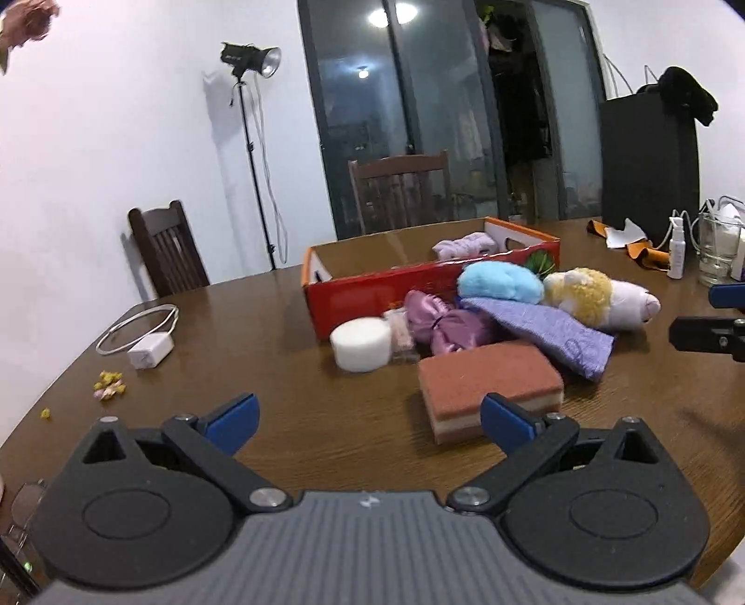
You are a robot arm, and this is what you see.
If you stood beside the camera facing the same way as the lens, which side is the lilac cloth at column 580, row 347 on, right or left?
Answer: Right
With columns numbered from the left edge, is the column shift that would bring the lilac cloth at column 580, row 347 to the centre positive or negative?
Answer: Negative
